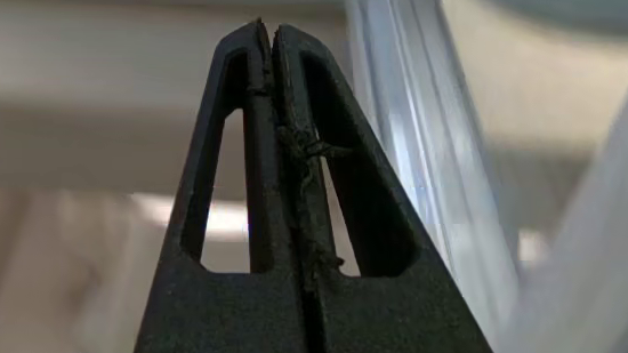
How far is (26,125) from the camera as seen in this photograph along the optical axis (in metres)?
0.46

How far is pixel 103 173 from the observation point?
1.626ft

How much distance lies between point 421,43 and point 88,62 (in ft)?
0.70

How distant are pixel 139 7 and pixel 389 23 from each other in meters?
0.19

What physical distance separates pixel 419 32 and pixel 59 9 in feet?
0.83

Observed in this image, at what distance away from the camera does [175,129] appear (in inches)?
18.41

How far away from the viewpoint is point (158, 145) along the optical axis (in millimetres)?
478

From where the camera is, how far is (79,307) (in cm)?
87.7

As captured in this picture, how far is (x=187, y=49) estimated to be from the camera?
1.612ft

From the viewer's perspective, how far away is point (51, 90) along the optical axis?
448 mm

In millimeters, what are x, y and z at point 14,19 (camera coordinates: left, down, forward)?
(207, -107, 486)

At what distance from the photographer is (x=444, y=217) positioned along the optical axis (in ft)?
1.10

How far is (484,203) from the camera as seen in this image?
0.34 m

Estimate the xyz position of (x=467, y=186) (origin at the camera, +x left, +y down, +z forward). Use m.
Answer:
(-0.066, 0.004, 0.346)

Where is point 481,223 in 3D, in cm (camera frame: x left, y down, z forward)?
(-7.0, 1.9, 33.6)
